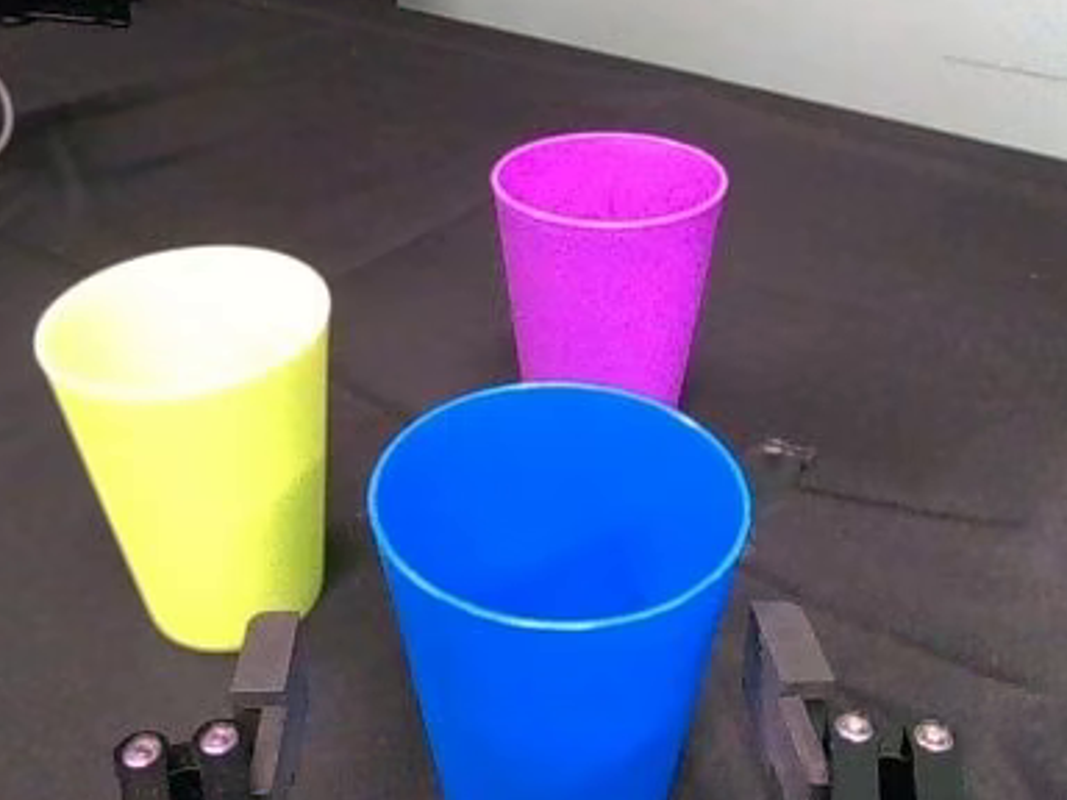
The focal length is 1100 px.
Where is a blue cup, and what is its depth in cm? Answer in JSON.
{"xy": [559, 526], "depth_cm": 22.7}
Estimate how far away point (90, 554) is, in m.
0.29
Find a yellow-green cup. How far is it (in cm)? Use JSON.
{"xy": [182, 359], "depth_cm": 26.9}
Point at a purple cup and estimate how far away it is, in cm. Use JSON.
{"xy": [584, 326], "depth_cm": 29.0}
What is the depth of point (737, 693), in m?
0.25
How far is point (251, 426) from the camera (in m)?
0.22
